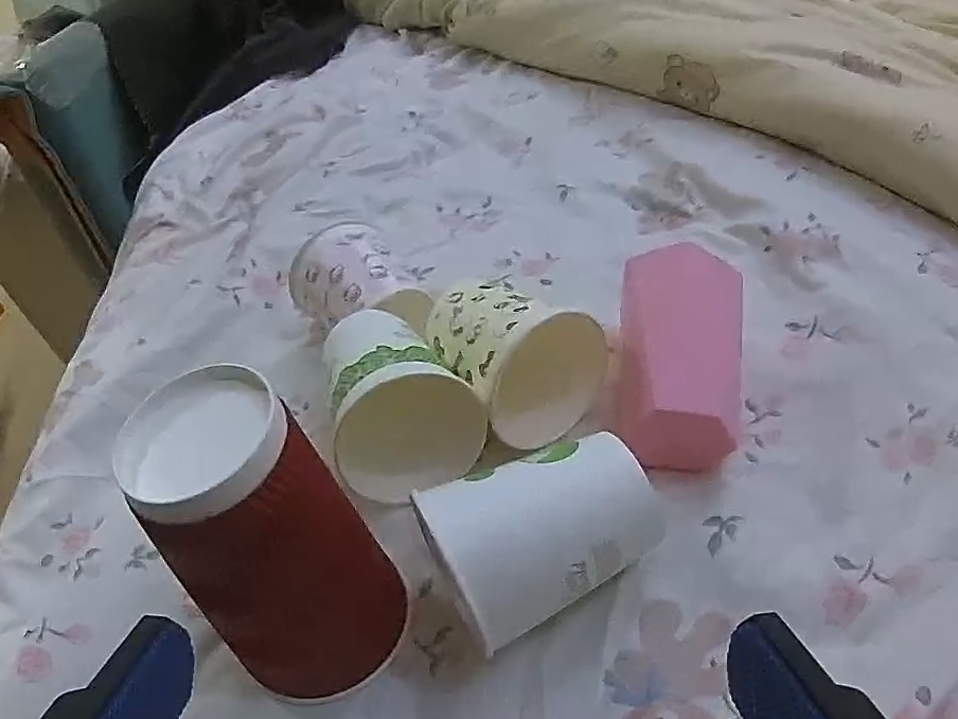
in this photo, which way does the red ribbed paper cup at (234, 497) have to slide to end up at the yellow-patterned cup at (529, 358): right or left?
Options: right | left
right

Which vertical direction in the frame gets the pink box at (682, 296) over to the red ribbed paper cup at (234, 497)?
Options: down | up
down

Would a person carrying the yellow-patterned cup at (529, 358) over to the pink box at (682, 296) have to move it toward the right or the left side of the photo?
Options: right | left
right

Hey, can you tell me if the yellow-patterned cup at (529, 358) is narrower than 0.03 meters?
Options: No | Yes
No

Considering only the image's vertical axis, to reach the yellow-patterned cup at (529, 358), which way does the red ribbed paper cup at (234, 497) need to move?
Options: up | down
up

